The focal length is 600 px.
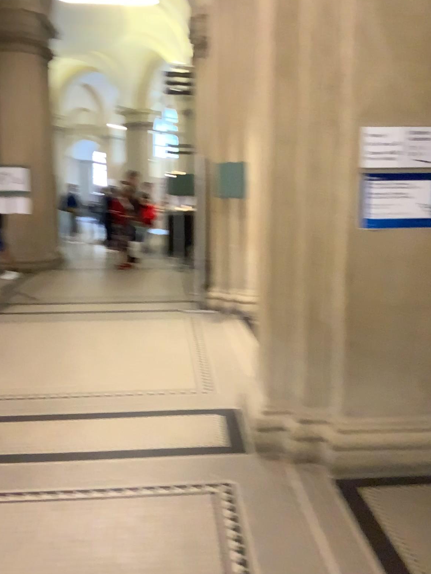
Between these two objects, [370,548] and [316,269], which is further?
[316,269]

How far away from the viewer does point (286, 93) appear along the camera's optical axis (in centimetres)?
320

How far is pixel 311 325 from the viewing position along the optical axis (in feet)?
10.8

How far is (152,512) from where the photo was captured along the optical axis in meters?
2.82

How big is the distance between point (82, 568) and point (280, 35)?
8.98 ft

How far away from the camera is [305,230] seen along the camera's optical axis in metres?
3.24

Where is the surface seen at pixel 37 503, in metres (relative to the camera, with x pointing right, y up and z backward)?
(-0.86, -1.05, -2.91)

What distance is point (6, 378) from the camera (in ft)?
15.2

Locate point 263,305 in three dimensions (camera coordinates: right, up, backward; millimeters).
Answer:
(284, -110, -3489)

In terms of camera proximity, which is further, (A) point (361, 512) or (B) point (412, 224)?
(B) point (412, 224)

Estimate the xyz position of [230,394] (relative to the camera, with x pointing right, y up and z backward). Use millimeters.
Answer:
(110, -798, -4414)

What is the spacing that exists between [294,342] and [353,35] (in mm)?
1643

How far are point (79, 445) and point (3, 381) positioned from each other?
133cm

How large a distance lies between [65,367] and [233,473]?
7.04 feet

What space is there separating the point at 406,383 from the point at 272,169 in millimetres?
1385

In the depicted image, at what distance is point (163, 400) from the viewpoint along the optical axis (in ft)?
14.2

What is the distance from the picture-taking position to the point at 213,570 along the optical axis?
7.84 feet

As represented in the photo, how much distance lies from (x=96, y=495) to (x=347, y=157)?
2.11 meters

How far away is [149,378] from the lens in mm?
4687

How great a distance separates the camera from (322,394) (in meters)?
3.31

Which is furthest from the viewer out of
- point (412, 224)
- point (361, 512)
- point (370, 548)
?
point (412, 224)

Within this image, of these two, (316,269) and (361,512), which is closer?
(361,512)

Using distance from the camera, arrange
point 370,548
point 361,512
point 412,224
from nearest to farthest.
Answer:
point 370,548 < point 361,512 < point 412,224
